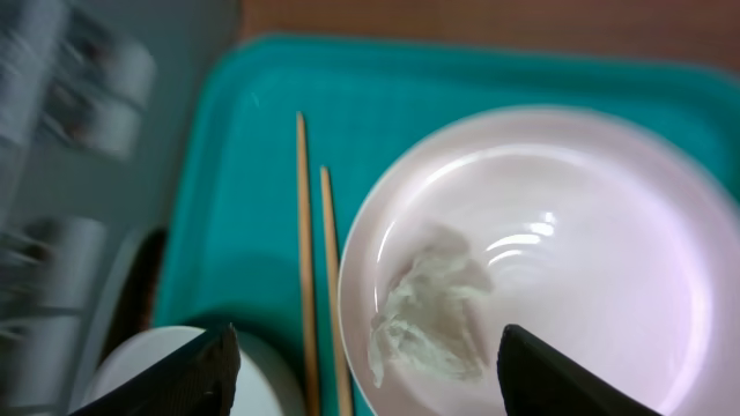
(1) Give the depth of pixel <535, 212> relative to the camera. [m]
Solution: 0.196 m.
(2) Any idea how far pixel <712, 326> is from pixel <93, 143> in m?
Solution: 0.309 m.
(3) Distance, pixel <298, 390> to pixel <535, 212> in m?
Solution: 0.162 m.
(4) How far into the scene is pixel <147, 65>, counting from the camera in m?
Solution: 0.204 m.
